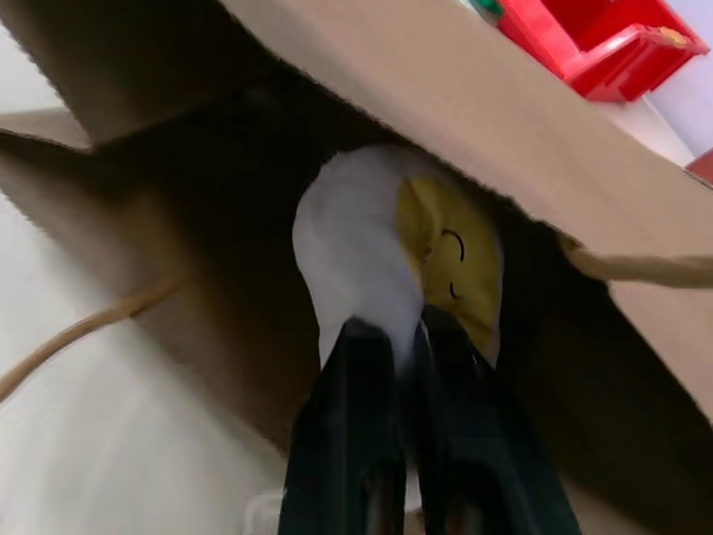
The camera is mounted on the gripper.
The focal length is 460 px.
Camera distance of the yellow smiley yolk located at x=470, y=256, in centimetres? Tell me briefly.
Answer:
About 11.3 centimeters from the camera.
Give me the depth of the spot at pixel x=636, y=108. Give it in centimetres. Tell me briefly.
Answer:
Approximately 54.0 centimeters.
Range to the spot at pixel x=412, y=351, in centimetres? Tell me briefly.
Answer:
The depth is 8.0 centimeters.
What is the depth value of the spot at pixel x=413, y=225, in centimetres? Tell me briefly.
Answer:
10.2 centimeters or so.
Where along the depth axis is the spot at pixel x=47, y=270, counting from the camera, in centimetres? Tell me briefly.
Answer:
Around 14.6 centimeters.
